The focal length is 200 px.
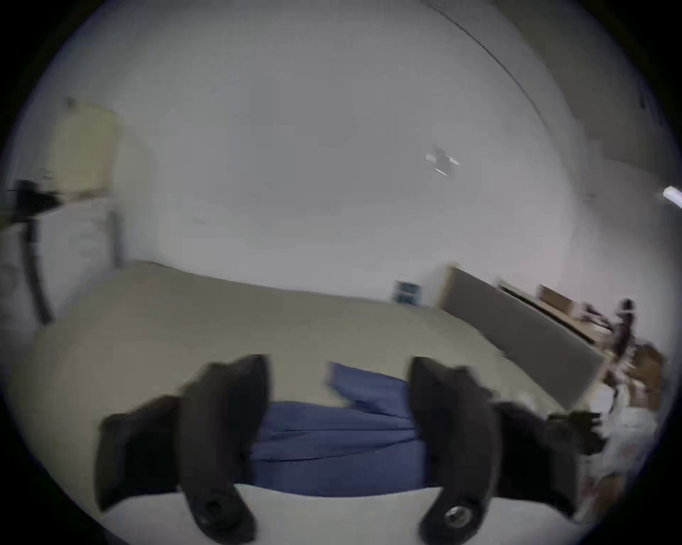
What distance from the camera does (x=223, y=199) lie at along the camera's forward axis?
0.86m

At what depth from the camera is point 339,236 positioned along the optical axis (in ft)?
3.53

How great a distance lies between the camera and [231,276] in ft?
3.28

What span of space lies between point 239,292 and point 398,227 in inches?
36.78

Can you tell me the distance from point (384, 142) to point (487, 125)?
103.9cm

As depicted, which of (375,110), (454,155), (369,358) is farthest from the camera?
(454,155)

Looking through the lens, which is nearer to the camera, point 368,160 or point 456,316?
point 368,160

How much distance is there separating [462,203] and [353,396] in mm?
1367

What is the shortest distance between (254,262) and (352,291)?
0.59 m

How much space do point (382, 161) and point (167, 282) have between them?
1262 mm

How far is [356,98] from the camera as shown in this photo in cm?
82.7

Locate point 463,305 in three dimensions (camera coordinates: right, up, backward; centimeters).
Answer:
(80.9, -21.4, -117.2)

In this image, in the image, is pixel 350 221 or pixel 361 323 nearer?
pixel 361 323

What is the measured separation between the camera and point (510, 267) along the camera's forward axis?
5.039ft

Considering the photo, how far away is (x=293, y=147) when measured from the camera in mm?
861

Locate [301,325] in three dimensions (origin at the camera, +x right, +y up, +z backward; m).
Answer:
(-0.157, -0.205, -0.760)

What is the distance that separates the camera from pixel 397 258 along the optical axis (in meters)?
1.21

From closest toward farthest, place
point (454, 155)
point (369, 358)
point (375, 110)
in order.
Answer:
point (369, 358)
point (375, 110)
point (454, 155)

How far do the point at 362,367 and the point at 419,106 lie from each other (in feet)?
4.72

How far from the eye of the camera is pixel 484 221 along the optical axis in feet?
4.23

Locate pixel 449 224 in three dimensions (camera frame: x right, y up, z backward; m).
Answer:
(0.734, 0.333, -1.220)

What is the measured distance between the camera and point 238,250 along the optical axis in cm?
96.9
